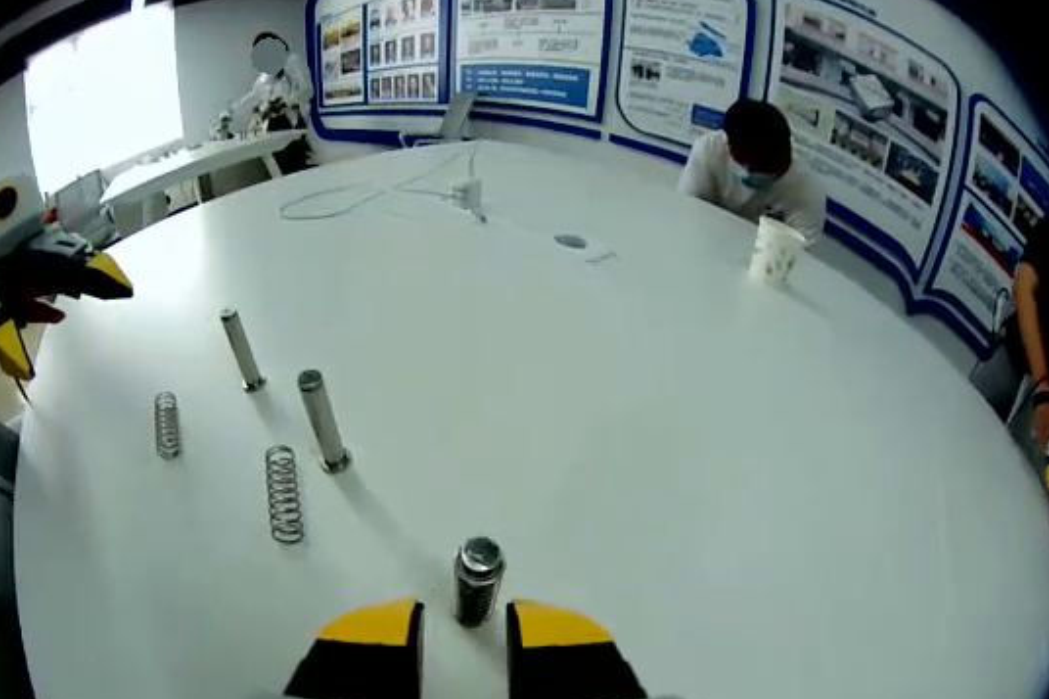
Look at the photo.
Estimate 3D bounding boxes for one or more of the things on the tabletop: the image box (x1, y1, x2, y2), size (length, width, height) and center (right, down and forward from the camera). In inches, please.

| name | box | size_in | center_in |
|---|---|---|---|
| metal cylinder | [454, 536, 505, 627] | [0.5, 0.5, 2.3] | [-0.6, 3.3, 4.8] |
| metal cylinder | [297, 370, 350, 474] | [0.5, 0.4, 2.3] | [-3.6, 1.4, 6.8] |

